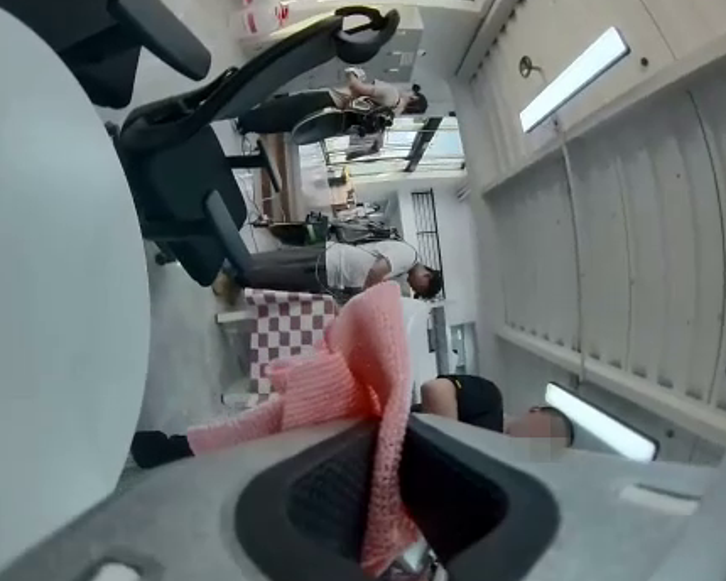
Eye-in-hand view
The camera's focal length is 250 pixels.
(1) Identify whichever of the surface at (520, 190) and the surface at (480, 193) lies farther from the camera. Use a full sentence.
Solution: Of the surface at (520, 190) and the surface at (480, 193), the more distant from the viewpoint is the surface at (480, 193).
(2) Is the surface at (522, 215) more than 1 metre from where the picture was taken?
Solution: yes
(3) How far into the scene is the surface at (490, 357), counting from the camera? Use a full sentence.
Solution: The surface at (490, 357) appears at a camera distance of 3.33 metres.
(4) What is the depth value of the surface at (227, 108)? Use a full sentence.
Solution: From the look of it, the surface at (227, 108) is 0.49 metres from the camera.
